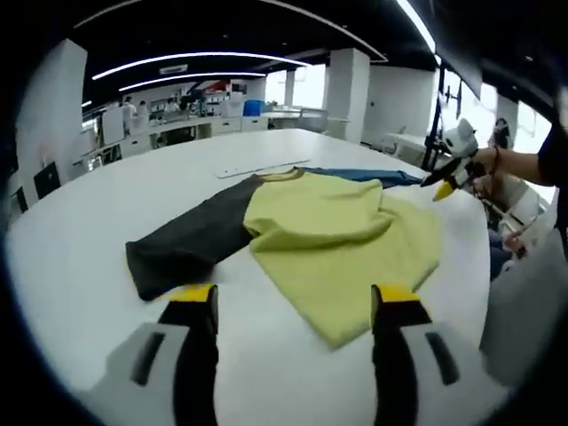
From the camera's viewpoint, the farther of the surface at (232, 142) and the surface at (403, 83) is the surface at (403, 83).
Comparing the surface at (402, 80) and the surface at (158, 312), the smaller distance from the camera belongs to the surface at (158, 312).
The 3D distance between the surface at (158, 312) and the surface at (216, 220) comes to 16.9 centimetres.
